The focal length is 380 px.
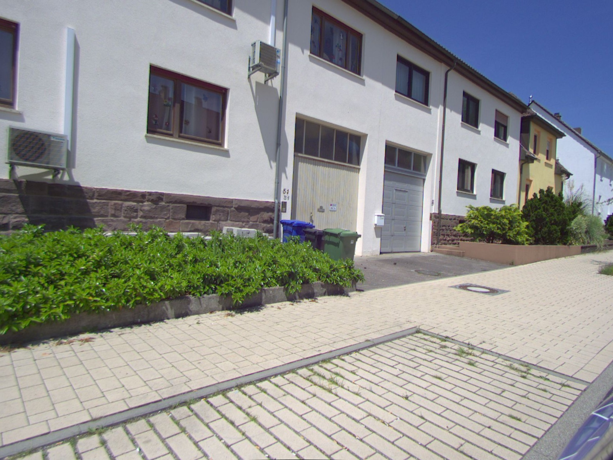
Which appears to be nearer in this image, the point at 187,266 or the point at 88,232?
the point at 187,266

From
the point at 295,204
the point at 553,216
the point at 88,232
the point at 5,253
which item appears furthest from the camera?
the point at 553,216

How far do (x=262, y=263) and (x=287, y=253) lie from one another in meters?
1.01

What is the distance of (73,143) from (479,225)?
13.0 meters

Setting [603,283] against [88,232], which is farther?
[603,283]

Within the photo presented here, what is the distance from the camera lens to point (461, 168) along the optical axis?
16.3 m

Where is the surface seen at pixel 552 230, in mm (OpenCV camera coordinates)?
(10319, 18, 16182)

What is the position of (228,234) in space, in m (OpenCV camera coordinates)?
(-1.67, 0.10, 8.15)

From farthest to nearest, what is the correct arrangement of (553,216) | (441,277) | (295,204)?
1. (553,216)
2. (295,204)
3. (441,277)

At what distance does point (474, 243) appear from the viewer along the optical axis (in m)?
13.8

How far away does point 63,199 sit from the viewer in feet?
20.9

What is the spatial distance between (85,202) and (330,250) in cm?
467

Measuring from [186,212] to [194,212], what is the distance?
1.12 ft

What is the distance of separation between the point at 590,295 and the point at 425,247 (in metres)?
6.81

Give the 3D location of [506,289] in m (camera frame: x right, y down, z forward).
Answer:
(4.25, 1.21, 8.19)

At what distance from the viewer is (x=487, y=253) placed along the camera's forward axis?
1350 centimetres

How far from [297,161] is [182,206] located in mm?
3676

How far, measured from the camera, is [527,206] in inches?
665

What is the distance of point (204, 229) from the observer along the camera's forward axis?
8.15 m

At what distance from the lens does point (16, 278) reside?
404 cm

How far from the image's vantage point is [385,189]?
42.8 ft

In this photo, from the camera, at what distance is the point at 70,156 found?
254 inches

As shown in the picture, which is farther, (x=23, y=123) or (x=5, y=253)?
(x=23, y=123)
